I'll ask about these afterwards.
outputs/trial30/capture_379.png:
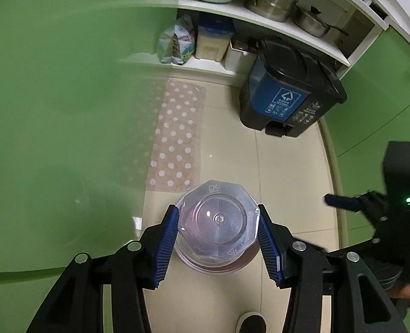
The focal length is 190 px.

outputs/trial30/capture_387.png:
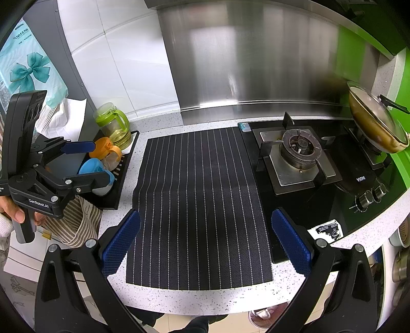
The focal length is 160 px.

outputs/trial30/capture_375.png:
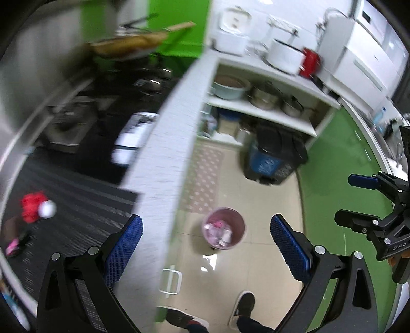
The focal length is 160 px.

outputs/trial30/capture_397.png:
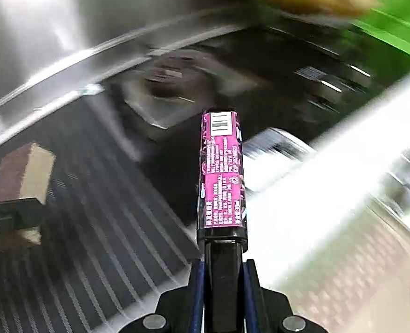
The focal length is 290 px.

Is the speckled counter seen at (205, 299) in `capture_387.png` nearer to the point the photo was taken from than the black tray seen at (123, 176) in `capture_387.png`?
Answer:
yes
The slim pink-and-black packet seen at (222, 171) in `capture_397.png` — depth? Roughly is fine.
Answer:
14 centimetres
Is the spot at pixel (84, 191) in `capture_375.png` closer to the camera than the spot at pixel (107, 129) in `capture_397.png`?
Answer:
yes
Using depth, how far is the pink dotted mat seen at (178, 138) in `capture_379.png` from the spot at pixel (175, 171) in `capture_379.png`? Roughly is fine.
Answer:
15 centimetres
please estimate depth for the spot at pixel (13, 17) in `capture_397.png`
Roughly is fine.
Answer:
39 centimetres
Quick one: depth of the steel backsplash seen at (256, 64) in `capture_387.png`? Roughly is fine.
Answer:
37 centimetres
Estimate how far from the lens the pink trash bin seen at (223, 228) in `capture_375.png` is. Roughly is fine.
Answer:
87 centimetres
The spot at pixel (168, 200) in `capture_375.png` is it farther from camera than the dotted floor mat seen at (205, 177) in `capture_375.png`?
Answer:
no
